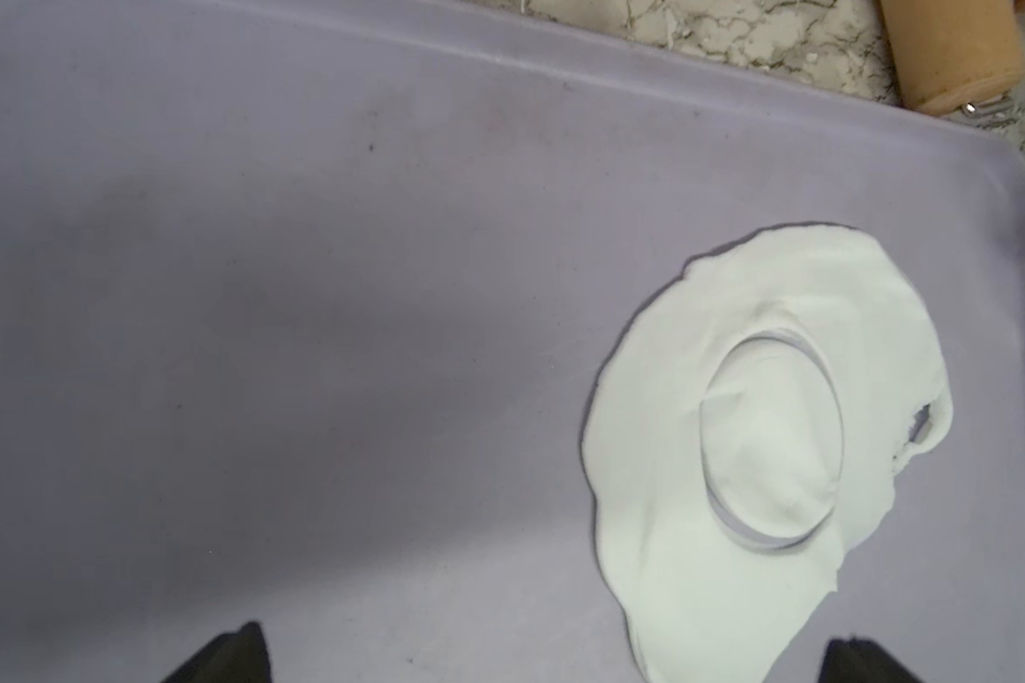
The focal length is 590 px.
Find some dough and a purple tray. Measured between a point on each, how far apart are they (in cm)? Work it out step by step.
Dough: at (771, 397), depth ~ 21.0 cm
Purple tray: at (288, 217), depth ~ 15.8 cm
Offset across the image ~ 15.7 cm
Depth offset = 21.0 - 15.8 = 5.2 cm
Total distance = sqrt(offset across the image**2 + depth offset**2) = sqrt(15.7**2 + 5.2**2) = 16.5 cm
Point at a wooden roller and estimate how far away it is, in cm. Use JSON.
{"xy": [953, 0], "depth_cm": 22.3}
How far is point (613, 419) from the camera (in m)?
0.187
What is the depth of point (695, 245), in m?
0.205
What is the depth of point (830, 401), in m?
0.220
